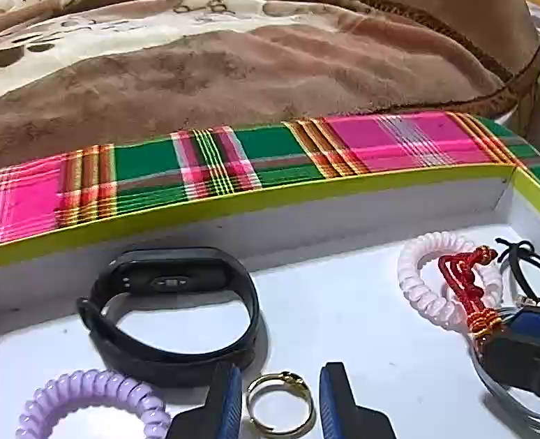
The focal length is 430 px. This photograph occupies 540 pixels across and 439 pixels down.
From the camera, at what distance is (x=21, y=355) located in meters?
0.141

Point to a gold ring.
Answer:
(280, 403)

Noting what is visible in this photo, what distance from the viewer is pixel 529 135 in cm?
75.6

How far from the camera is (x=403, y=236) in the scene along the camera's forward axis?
0.206 m

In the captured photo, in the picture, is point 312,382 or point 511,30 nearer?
point 312,382

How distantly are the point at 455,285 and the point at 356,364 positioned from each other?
0.059m

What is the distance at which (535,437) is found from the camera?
127mm

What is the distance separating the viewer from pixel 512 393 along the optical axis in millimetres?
142

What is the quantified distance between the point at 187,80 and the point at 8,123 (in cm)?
21.7

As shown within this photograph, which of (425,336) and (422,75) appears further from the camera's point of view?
(422,75)

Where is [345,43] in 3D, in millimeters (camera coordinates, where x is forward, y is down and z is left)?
(627, -278, -116)

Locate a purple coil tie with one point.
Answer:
(86, 418)

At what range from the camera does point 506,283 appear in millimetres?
189

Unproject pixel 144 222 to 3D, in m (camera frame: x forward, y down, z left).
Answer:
(0.161, 0.001, 0.048)

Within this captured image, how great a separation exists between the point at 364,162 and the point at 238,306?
0.137 metres

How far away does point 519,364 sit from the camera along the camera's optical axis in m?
0.120

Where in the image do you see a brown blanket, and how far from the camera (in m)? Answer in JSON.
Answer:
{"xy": [148, 56], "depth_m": 0.525}

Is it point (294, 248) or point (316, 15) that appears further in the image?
point (316, 15)

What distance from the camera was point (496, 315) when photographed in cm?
15.1

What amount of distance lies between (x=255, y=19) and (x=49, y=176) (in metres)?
0.583

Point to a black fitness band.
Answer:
(169, 308)
